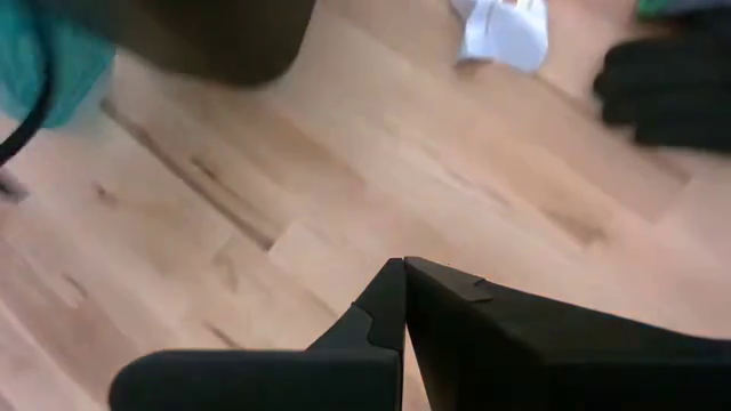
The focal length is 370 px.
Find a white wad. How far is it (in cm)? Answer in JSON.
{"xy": [501, 27], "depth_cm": 24.6}
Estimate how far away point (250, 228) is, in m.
0.28
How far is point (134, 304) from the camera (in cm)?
28.2
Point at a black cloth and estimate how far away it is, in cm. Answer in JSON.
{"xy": [669, 93], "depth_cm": 22.3}
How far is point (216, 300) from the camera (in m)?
0.27
